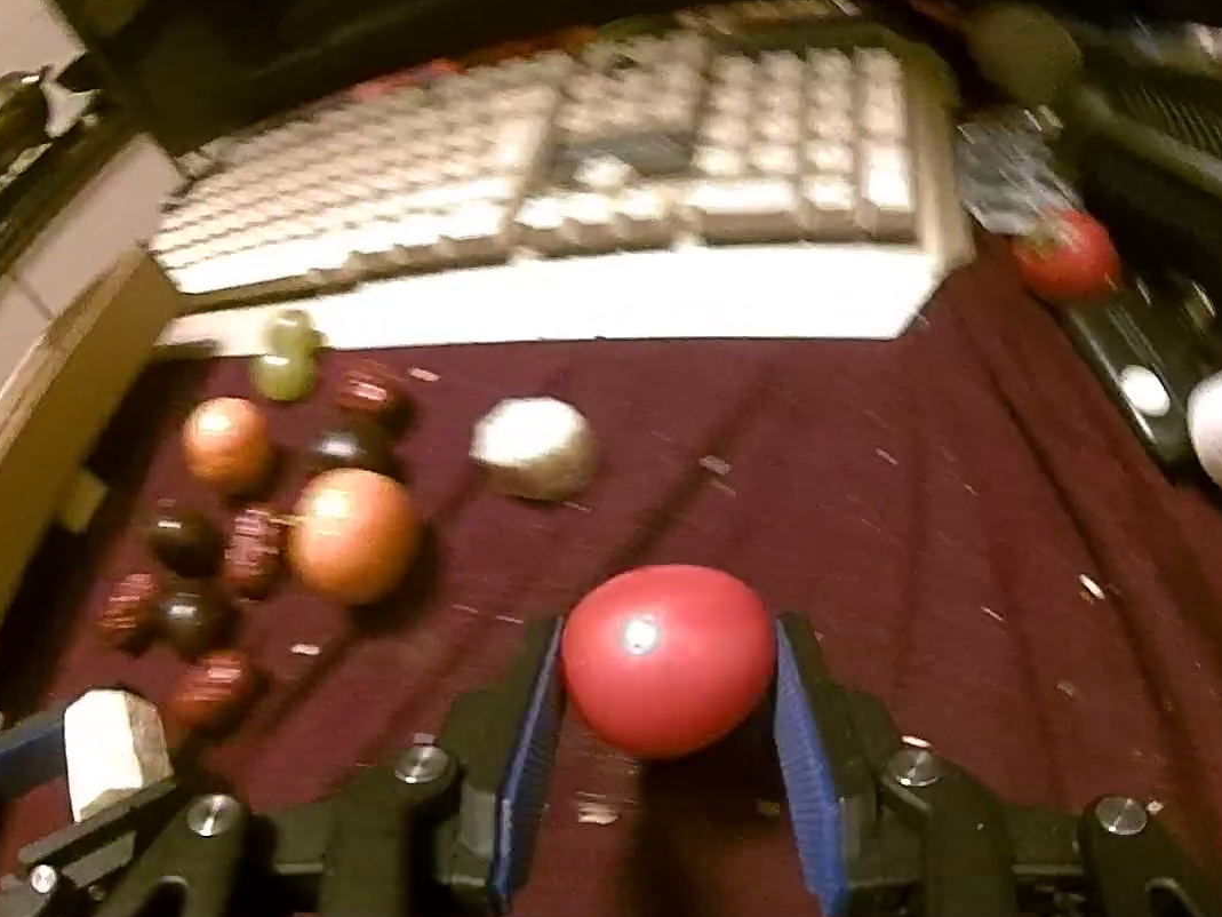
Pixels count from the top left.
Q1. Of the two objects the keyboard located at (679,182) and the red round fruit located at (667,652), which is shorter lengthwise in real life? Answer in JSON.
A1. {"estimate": "red round fruit"}

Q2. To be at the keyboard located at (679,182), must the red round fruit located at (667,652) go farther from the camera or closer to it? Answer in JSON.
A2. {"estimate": "farther"}

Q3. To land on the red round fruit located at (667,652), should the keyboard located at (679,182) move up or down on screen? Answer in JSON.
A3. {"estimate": "down"}

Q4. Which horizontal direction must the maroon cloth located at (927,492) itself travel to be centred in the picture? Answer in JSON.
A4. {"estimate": "left"}

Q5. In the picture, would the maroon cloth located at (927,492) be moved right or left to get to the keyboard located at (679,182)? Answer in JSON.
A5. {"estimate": "left"}

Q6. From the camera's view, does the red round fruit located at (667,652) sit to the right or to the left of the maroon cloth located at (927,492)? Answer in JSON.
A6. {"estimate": "left"}

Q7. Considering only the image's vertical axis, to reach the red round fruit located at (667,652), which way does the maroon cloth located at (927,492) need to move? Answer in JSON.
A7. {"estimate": "down"}

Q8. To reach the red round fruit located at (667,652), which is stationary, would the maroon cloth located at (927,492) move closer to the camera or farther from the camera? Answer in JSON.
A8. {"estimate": "closer"}

